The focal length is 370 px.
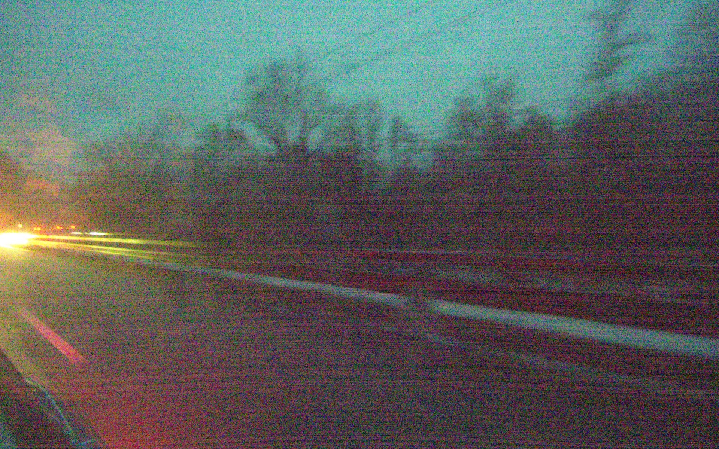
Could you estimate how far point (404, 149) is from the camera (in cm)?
5115

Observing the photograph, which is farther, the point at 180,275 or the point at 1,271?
the point at 1,271

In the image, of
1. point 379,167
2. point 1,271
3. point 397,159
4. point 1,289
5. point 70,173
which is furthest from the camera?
point 397,159

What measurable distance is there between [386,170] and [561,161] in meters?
21.4

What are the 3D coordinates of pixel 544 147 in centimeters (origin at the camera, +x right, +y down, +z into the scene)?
(2155, -838, 4223)

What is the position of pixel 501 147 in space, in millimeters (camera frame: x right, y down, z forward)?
(13680, -6793, 34546)

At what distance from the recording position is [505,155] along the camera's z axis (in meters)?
35.2

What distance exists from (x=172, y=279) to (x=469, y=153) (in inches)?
1395

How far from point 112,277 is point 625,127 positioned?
98.7 ft

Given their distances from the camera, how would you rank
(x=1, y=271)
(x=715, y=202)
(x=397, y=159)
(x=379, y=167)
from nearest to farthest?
1. (x=1, y=271)
2. (x=715, y=202)
3. (x=379, y=167)
4. (x=397, y=159)

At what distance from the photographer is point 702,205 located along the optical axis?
76.0 feet

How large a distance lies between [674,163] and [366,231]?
29.6 m

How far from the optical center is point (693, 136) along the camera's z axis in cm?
2803

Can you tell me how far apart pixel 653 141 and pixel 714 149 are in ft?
18.9

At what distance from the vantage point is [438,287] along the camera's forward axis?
61.0 ft

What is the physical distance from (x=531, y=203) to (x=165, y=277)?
1544 inches

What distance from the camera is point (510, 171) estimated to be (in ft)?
116

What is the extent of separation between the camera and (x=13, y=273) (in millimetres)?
13575

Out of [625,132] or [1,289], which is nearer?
[1,289]

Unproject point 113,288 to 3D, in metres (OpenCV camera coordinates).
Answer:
(-6.30, 1.67, 9.78)

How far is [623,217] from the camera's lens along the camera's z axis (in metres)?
25.5

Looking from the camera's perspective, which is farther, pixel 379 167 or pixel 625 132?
pixel 379 167

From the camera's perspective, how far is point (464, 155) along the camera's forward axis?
40.2m
